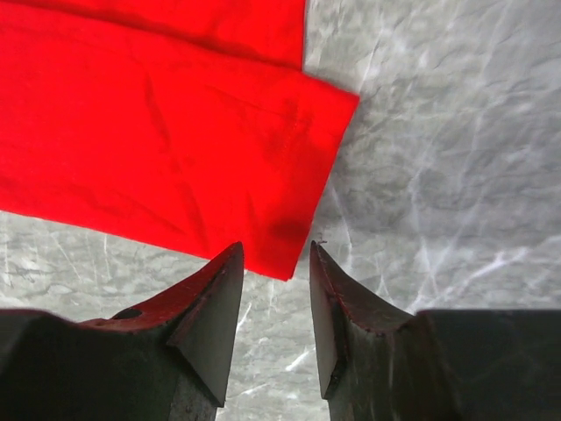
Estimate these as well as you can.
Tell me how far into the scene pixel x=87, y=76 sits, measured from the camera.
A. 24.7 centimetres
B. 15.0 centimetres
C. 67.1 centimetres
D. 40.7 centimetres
B. 15.0 centimetres
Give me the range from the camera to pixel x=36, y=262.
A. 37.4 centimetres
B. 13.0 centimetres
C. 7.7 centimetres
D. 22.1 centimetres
D. 22.1 centimetres
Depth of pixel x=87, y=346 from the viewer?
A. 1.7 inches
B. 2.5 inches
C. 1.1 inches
A. 1.7 inches
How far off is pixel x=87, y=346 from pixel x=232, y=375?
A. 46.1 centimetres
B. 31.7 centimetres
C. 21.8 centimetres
C. 21.8 centimetres
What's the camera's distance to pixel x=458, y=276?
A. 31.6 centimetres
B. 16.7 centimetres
B. 16.7 centimetres
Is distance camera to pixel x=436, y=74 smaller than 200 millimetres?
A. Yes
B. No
A. Yes
